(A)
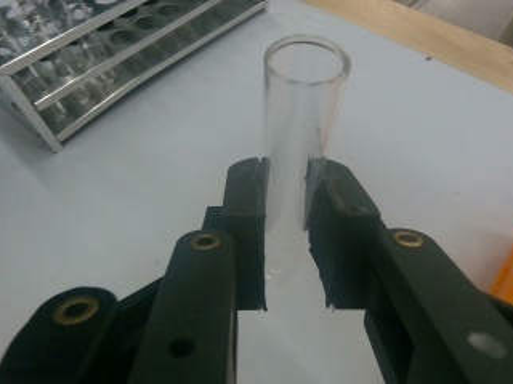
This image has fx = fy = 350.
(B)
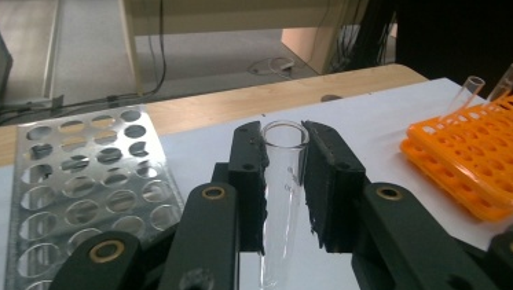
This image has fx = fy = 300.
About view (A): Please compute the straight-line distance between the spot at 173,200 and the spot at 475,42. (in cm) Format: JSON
{"result_cm": 34.4}
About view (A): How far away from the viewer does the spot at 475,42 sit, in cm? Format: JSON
{"result_cm": 35.2}
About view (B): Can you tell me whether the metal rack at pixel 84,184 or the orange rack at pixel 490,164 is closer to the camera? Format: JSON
{"result": "metal rack"}
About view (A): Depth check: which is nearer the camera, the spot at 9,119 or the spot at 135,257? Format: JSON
{"result": "spot at 135,257"}
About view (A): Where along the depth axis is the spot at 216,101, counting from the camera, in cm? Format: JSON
{"result_cm": 28.1}
